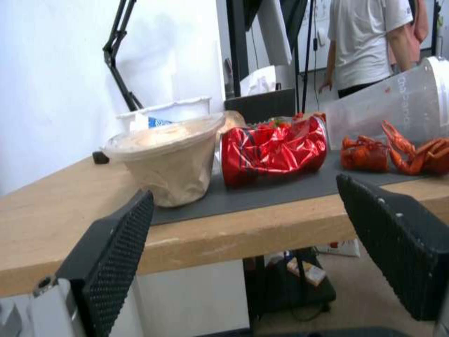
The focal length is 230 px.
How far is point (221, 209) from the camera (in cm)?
24.9
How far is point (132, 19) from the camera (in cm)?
78.1
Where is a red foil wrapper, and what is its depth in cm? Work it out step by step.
Position in the image: (284, 150)
Opposite edges: (221, 159), (326, 144)
Size in the image = √((326 - 221)² + (159 - 144)²) = 106 px
Real size ≈ 12.9 cm
Distance = focal length × real size / size in the image = 230 × 12.9 / 106 = 28.0 cm
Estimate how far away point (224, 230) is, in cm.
21.4
